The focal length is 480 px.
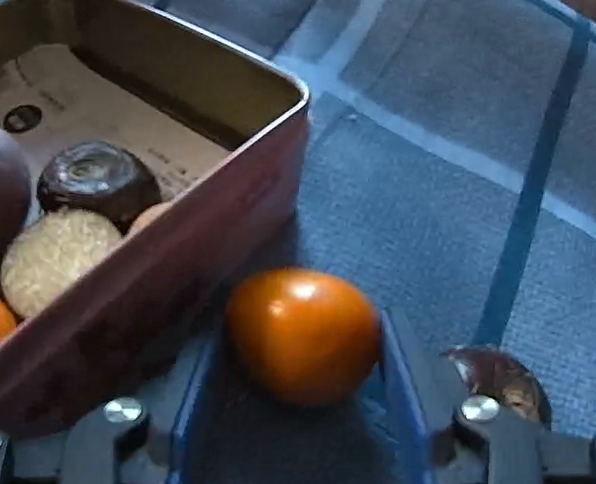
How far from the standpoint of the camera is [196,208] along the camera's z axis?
11.2 centimetres

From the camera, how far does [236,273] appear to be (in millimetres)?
151

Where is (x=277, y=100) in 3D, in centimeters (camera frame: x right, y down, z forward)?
(-0.7, -4.6, 15.1)

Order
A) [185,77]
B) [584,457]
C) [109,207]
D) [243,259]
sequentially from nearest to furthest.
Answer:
[584,457]
[109,207]
[243,259]
[185,77]

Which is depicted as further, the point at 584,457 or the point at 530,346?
the point at 530,346

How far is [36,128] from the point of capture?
0.177 m

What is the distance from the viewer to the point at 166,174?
17.0 cm

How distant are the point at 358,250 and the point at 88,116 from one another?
127mm

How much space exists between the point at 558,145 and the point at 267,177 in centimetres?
14.1

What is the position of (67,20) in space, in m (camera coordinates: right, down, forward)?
(-0.112, -0.105, 0.192)

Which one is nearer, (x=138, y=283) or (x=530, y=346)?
(x=138, y=283)

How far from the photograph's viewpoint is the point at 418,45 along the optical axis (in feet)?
0.676

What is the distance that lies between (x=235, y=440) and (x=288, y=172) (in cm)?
8.0

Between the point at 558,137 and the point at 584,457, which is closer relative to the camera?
the point at 584,457

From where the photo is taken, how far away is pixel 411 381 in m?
0.089

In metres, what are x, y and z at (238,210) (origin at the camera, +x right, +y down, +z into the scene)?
(-0.016, -0.008, 0.130)

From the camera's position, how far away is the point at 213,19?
0.222 meters

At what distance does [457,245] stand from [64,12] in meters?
0.203

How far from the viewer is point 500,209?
0.586ft

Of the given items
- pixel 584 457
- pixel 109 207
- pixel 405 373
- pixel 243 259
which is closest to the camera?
pixel 584 457

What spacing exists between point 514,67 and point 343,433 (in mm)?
178

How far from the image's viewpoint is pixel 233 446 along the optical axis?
0.118 meters

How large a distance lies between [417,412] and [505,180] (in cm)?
13.6
